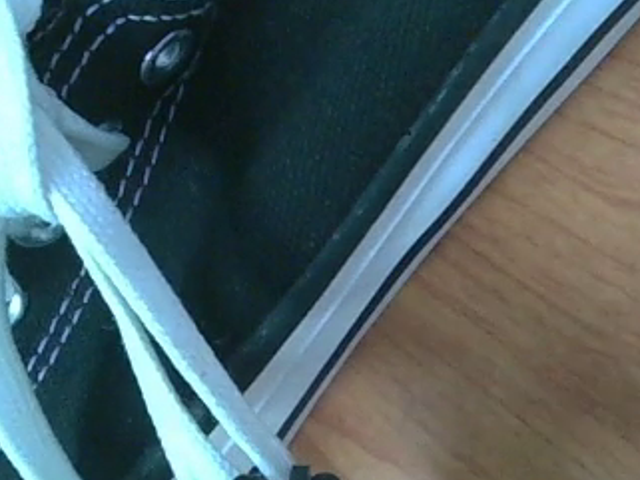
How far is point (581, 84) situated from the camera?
0.389 ft

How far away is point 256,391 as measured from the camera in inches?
4.27

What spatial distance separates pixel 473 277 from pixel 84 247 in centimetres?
5.9

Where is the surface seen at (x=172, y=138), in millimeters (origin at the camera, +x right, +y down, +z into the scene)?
(-22, -15, 118)

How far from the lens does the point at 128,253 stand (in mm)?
92

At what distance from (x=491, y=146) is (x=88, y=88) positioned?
0.191ft

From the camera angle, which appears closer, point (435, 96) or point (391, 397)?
point (435, 96)

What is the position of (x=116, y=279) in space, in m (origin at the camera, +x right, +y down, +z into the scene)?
(-0.024, 0.005, 0.090)

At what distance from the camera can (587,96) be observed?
118mm

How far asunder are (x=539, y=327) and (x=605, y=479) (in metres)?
0.02

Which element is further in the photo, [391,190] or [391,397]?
[391,397]

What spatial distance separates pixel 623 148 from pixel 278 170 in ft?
0.16

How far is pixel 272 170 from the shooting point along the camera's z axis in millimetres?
106

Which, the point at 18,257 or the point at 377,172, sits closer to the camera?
the point at 377,172

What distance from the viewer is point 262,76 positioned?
109 mm

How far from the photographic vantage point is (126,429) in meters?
0.11

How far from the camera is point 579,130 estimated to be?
0.385 ft

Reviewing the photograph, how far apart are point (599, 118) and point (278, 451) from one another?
67 millimetres

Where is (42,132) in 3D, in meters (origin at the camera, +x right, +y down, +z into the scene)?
(-0.034, -0.013, 0.094)

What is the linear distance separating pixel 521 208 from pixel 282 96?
4.0 cm

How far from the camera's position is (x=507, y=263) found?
0.388ft
